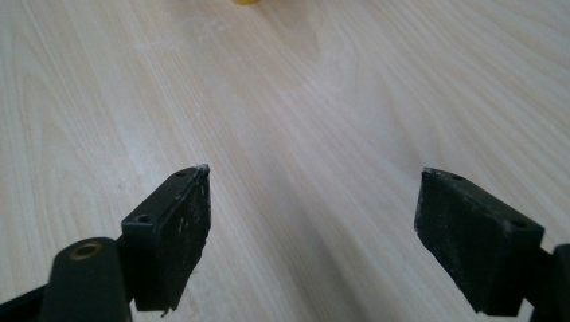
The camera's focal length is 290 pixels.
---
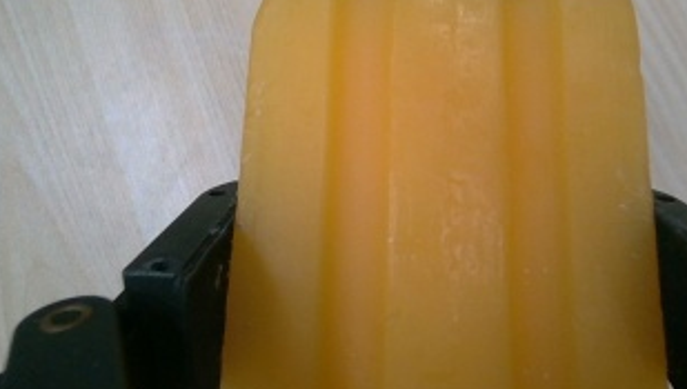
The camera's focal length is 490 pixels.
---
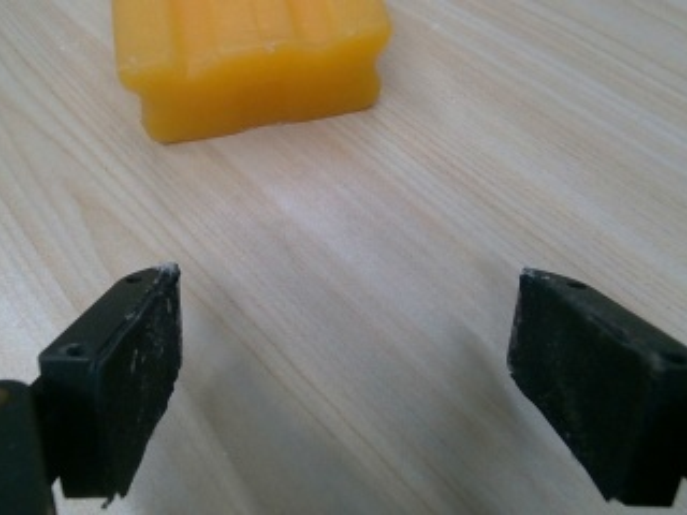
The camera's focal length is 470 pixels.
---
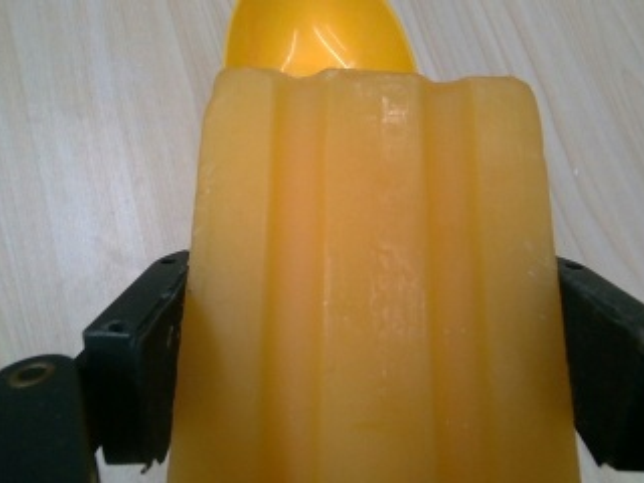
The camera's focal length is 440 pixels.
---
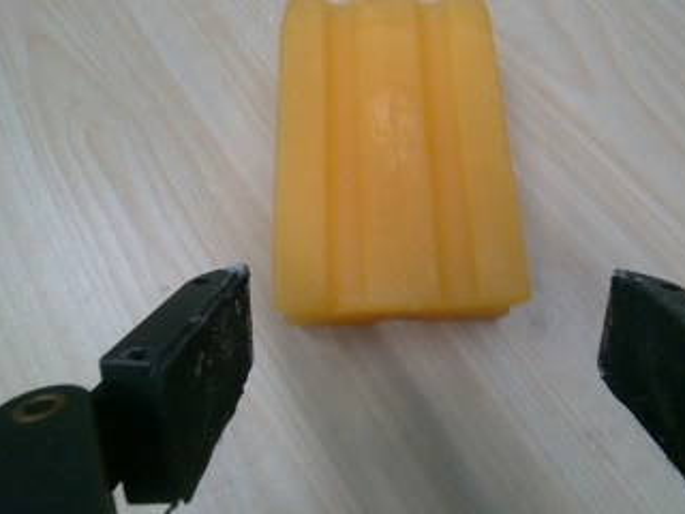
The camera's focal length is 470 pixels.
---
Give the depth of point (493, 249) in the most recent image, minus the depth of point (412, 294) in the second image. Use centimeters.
5.5 centimeters

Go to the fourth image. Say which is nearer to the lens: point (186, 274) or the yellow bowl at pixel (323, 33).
point (186, 274)

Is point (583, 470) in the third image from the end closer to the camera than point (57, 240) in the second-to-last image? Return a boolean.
true

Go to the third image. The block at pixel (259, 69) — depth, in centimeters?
~11.8 centimeters

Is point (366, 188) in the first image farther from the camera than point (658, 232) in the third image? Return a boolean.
true

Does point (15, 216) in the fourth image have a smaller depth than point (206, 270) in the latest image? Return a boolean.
false

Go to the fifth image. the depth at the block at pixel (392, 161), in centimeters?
~13.7 centimeters

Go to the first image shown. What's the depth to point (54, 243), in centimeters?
~15.6 centimeters

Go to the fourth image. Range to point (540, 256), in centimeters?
~8.0 centimeters

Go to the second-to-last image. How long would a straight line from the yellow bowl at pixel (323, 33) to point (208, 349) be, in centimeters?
~14.9 centimeters

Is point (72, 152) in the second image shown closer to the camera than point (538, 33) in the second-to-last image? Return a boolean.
true

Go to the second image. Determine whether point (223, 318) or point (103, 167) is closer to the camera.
point (223, 318)

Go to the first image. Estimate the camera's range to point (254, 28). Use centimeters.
~19.2 centimeters

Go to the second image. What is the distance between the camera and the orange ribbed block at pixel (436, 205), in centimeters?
~7.6 centimeters

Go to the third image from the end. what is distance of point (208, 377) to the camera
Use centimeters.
~11.1 centimeters

